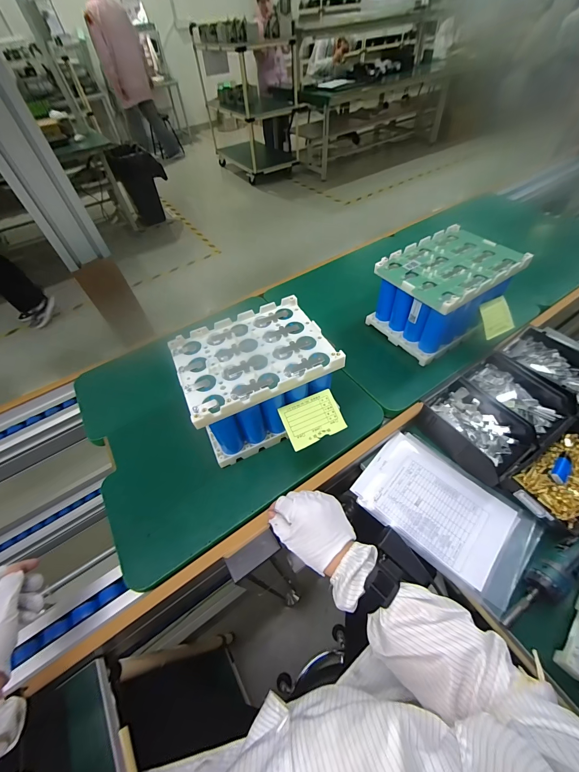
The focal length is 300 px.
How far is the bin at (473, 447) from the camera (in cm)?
52.7
